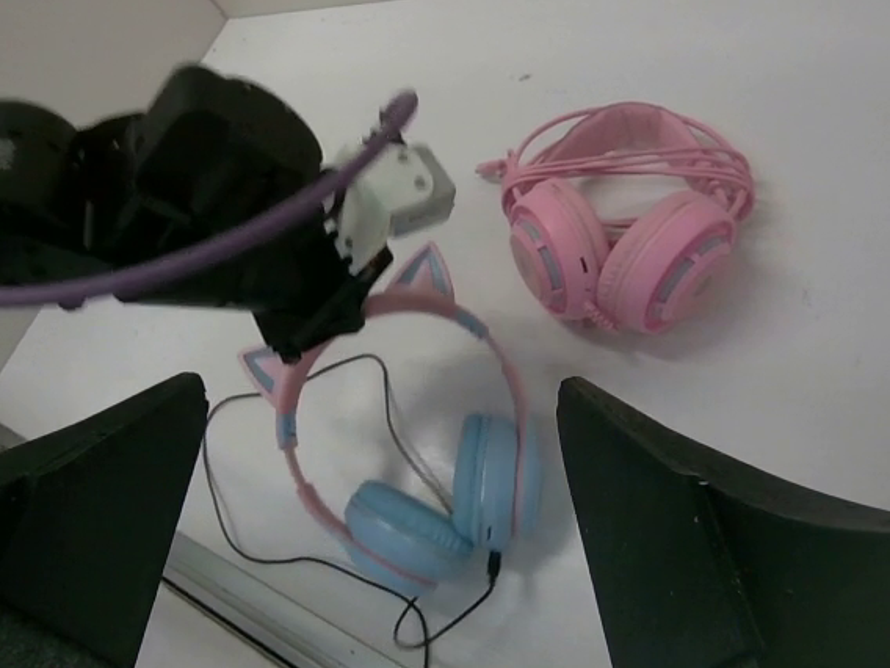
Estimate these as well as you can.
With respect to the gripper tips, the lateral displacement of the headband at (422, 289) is 1.9 cm right.
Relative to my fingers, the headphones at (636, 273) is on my right.
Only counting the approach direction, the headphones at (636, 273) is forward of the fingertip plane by 18.9 cm.
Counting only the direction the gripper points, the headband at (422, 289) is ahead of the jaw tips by 22.0 cm.
